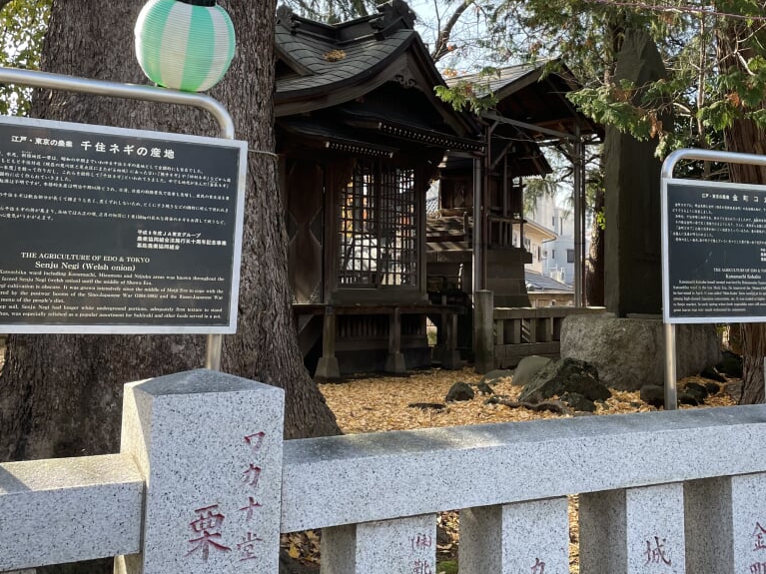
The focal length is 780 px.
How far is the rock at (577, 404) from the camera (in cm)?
851.6
